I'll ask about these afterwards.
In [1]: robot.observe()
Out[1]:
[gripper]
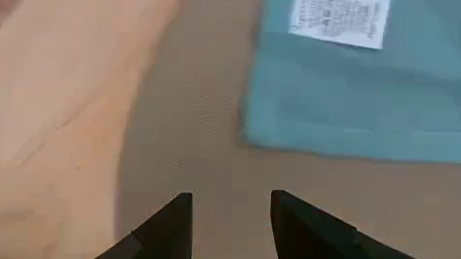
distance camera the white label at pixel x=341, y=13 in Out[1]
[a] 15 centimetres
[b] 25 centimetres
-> a
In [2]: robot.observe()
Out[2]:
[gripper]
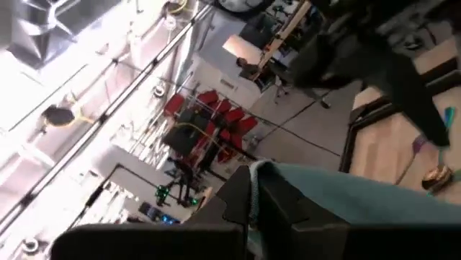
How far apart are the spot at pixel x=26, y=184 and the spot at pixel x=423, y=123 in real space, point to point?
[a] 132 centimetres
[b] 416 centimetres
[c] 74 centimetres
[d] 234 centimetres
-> b
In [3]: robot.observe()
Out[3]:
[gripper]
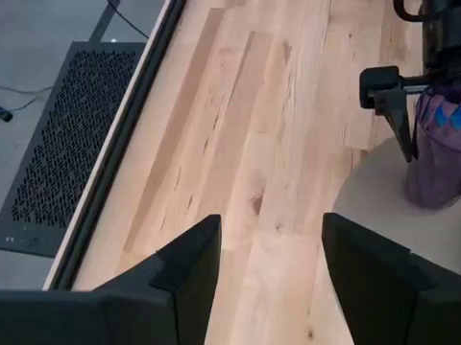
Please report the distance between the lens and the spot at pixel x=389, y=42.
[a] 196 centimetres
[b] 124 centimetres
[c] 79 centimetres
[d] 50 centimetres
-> d
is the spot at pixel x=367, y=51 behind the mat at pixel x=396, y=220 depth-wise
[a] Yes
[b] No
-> a
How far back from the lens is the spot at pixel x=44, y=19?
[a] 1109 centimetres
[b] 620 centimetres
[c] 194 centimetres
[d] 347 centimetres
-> c
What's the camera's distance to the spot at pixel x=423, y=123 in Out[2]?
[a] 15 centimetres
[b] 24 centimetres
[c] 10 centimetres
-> a
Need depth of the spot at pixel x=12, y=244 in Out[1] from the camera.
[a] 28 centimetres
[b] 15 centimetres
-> b
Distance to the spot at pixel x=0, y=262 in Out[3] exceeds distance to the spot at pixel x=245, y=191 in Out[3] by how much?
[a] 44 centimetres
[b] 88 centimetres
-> b
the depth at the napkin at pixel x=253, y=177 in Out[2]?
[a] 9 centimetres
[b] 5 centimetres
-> a
